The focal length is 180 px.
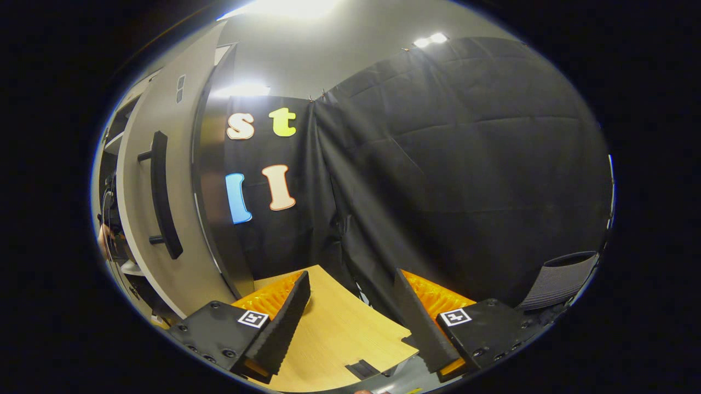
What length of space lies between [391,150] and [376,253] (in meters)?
0.575

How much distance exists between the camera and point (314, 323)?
453 millimetres

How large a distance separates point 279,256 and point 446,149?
1059 mm

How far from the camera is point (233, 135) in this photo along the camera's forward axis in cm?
79.7

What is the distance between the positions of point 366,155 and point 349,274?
2.816ft

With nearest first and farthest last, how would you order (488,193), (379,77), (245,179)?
(488,193) → (379,77) → (245,179)

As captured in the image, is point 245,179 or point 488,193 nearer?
point 488,193

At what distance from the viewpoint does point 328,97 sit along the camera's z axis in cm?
105.3

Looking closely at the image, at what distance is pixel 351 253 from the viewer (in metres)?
1.015

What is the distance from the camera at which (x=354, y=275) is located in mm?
1025

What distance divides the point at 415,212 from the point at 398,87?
61.4 centimetres

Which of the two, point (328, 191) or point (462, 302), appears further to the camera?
point (328, 191)

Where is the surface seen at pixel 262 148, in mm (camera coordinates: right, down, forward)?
(-560, -378, 958)

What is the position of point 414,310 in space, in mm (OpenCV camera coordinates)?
(40, 80, 86)

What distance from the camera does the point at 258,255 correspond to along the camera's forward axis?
34.12 inches

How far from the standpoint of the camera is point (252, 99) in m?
0.916

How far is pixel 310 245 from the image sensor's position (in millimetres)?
1101

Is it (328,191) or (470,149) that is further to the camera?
(328,191)

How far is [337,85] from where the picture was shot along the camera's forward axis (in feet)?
3.116

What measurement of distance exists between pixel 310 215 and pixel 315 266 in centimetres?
38.3

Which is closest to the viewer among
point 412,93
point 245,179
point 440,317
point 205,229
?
point 440,317

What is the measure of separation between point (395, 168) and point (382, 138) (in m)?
0.173

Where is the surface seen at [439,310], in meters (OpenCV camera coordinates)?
(0.053, 0.075, 0.075)
